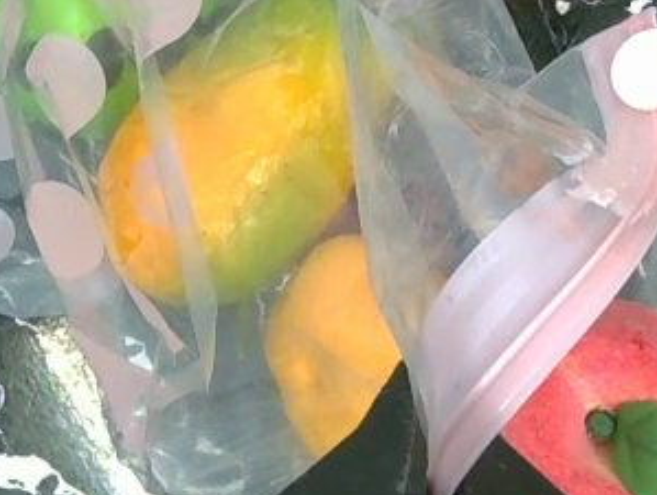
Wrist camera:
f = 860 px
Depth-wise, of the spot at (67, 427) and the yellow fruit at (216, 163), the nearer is the yellow fruit at (216, 163).
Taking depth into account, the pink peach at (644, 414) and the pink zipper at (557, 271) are 8.6 cm apart.
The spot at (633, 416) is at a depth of 17.1 cm.
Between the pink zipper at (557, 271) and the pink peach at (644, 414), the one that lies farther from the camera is the pink peach.
